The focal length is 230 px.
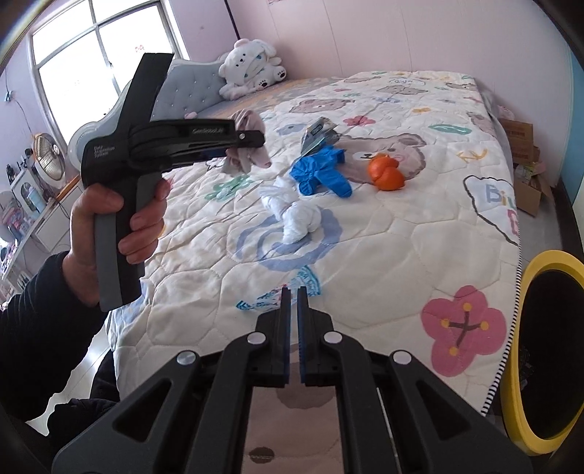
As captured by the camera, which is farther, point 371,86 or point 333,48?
point 333,48

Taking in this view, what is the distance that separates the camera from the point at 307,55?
1.50 m

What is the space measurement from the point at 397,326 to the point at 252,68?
7.444ft

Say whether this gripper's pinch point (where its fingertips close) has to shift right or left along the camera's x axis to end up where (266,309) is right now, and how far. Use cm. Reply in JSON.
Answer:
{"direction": "left", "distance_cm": 2.5}

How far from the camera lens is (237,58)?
1516mm

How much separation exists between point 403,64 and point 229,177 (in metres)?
1.55

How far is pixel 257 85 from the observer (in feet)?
5.76

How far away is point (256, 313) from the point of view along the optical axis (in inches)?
7.35

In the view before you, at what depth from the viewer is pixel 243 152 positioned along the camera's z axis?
220mm

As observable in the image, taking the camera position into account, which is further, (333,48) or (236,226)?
(333,48)

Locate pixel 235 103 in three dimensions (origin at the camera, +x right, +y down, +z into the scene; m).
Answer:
(-0.457, -1.062, 1.515)

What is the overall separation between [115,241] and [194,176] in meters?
0.38

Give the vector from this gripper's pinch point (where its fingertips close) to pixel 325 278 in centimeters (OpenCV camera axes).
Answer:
(2.8, 0.1, 7.0)

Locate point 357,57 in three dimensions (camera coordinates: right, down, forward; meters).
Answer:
(0.495, -1.379, 1.258)

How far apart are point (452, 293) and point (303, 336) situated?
0.15m

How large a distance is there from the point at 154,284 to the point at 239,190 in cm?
20.8

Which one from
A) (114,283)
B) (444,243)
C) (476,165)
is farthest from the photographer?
(476,165)

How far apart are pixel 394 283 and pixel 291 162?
293 millimetres

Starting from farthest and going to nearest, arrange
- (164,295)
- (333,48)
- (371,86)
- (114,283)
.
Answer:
(333,48) > (371,86) > (164,295) > (114,283)

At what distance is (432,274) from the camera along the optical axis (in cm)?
17.5

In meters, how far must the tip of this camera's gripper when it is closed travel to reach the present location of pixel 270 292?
0.08

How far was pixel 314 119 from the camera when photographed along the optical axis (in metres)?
0.58

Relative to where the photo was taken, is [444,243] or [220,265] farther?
[220,265]

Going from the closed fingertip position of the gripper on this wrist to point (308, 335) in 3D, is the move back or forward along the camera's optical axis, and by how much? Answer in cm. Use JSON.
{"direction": "back", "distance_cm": 4.4}

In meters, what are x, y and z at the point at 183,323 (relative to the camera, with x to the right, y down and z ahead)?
(-0.108, 0.085, 0.189)

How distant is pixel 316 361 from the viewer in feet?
0.23

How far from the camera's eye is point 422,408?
1.65 inches
